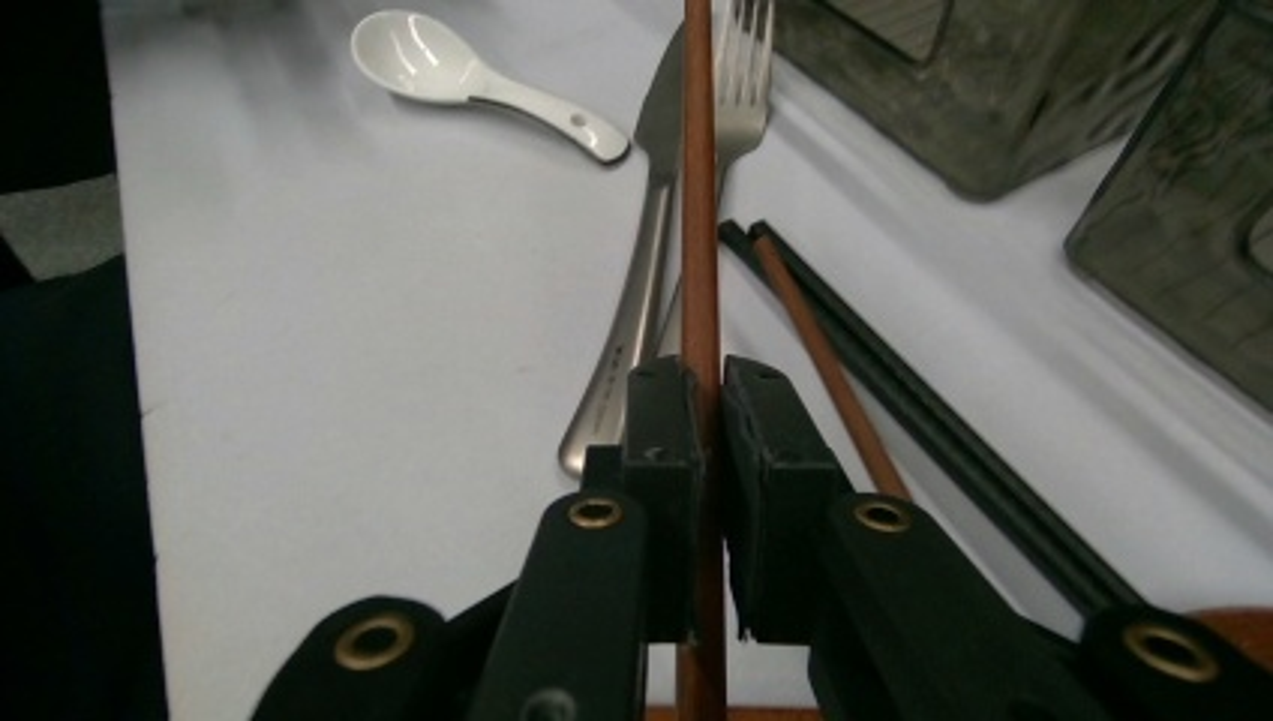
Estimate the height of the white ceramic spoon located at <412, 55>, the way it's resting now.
0.020 m

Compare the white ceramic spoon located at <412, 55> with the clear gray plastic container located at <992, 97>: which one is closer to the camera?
The clear gray plastic container

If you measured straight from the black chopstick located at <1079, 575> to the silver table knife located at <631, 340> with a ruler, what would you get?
0.119 m

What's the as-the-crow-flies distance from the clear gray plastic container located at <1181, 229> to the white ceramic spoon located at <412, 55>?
0.274 m

